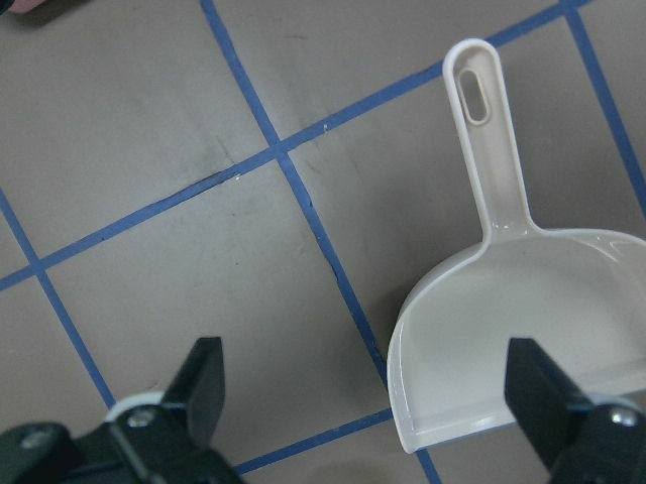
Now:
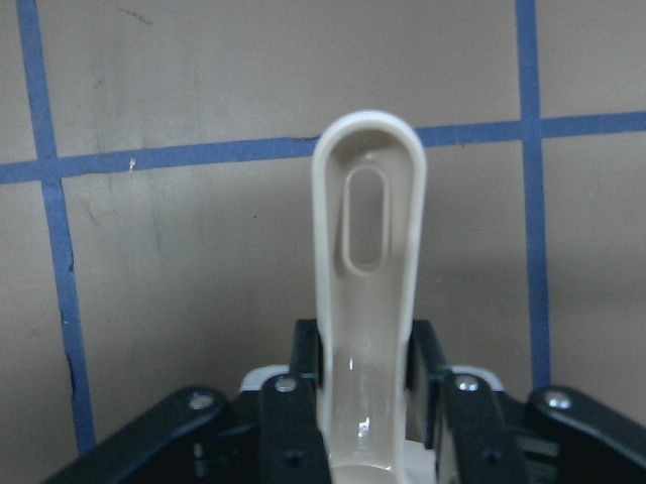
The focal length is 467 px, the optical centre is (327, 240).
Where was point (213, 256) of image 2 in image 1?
[392, 165]
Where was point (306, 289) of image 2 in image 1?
[457, 164]
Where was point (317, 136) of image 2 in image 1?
[433, 65]
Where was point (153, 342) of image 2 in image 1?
[374, 229]
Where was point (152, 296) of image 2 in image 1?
[364, 202]
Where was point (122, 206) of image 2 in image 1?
[328, 155]
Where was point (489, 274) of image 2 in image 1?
[572, 110]
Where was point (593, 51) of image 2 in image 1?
out of view
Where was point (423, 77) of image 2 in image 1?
[486, 1]
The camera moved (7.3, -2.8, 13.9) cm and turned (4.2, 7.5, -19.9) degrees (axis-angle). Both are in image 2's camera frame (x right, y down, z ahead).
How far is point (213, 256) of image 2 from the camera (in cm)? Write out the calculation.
In image 1: (392, 165)
Lens distortion: small
With the camera's turn undone = (392, 165) rotated by (-4.2, -7.5, 19.9) degrees = (347, 215)
Shift in x = 347 − 213 = 134 px
Pixels from centre = 347 − 327 = 20 px
Depth = (focal length × move right − pixels from centre × move ahead) ÷ shift = (467 × 7.3 − 20 × 13.9) ÷ 134 = (3409.1 − 278) ÷ 134 = 3131.1 ÷ 134 = 23.4 cm
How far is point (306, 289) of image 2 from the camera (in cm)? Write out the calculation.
In image 1: (457, 164)
Lens distortion: small
With the camera's turn undone = (457, 164) rotated by (-4.2, -7.5, 19.9) degrees = (405, 236)
Shift in x = 405 − 306 = 99 px
Pixels from centre = 405 − 327 = 78 px
Depth = (focal length × move right − pixels from centre × move ahead) ÷ shift = (467 × 7.3 − 78 × 13.9) ÷ 99 = (3409.1 − 1084.2) ÷ 99 = 2324.9 ÷ 99 = 23.5 cm
